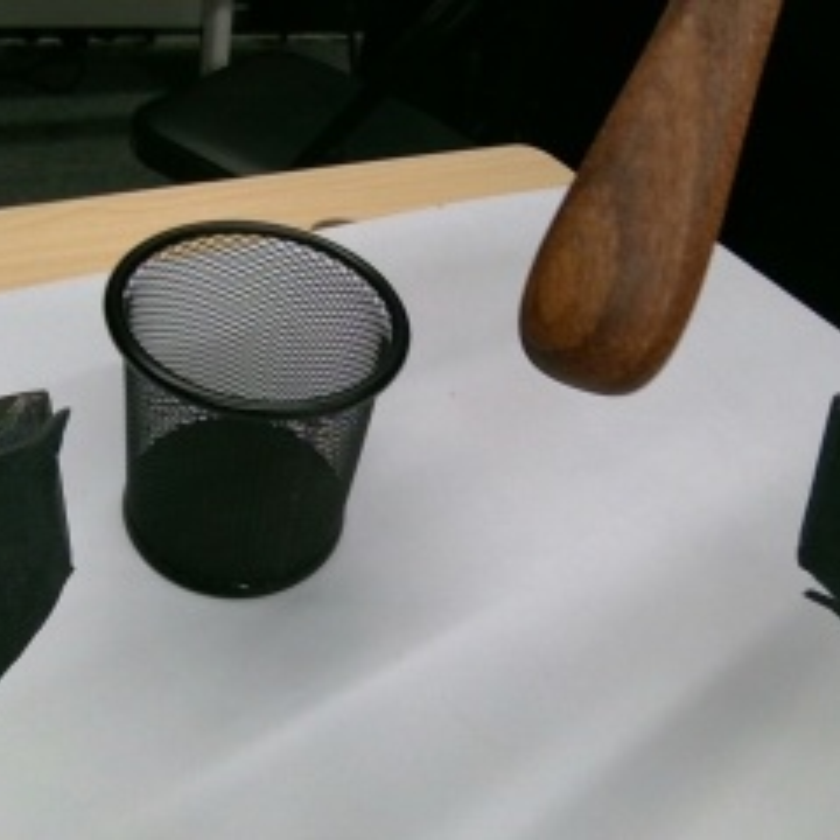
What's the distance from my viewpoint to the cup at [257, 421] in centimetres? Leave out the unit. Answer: 20.2
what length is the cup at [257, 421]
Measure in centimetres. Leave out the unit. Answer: 12.6
